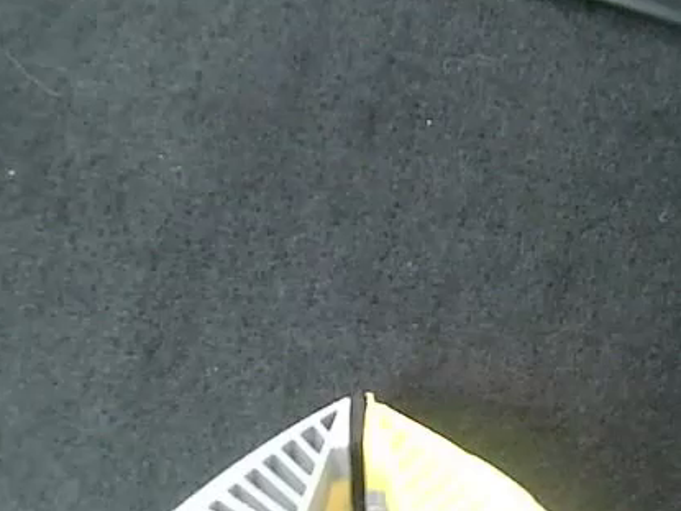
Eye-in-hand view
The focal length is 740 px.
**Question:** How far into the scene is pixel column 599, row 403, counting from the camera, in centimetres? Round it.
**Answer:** It's roughly 16 cm from the lens.

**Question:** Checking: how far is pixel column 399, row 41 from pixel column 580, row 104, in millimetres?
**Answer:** I get 47 mm.

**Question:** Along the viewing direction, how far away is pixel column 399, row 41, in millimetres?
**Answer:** Maybe 186 mm.

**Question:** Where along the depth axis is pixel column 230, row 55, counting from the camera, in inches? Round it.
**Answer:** Pixel column 230, row 55 sits about 7 in away.

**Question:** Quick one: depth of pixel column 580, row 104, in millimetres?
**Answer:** 176 mm.

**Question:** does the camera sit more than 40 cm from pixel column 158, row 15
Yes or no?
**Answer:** no

